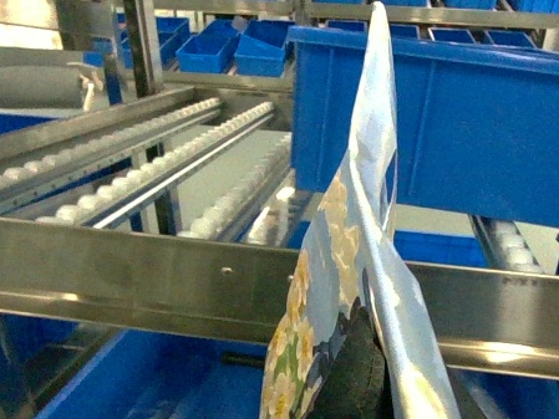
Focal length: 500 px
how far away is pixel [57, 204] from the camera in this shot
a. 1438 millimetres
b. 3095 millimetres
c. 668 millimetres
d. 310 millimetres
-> c.
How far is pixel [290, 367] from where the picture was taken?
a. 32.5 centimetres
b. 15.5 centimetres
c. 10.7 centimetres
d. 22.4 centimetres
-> b.
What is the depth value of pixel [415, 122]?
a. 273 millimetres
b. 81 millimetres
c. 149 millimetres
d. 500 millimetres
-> d.
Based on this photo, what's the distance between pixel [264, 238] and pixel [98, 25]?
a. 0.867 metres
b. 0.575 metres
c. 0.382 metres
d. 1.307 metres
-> a.
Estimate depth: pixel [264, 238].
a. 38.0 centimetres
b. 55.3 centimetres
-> b.
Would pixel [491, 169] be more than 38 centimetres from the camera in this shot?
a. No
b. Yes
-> b.
